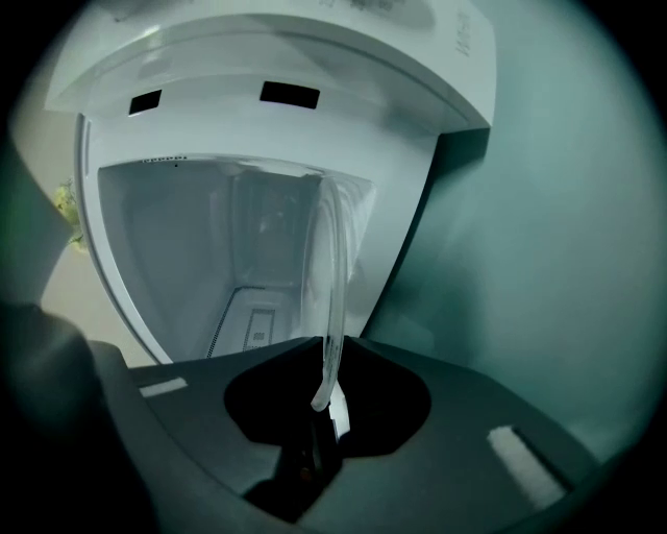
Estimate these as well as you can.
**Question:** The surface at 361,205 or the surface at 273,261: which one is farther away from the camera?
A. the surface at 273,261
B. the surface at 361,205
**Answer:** A. the surface at 273,261

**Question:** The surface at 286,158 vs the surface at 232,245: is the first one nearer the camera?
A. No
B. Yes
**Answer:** B. Yes

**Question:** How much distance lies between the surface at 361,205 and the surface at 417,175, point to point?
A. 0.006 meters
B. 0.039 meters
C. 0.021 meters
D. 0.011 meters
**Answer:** B. 0.039 meters

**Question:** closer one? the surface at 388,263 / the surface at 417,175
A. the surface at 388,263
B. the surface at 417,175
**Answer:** B. the surface at 417,175

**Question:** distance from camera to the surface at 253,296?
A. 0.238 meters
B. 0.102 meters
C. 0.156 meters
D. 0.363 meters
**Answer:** D. 0.363 meters

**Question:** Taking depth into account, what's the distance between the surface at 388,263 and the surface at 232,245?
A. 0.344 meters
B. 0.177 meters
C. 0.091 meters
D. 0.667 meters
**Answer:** A. 0.344 meters

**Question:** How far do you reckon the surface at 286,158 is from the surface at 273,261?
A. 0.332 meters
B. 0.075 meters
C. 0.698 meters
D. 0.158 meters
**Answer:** A. 0.332 meters

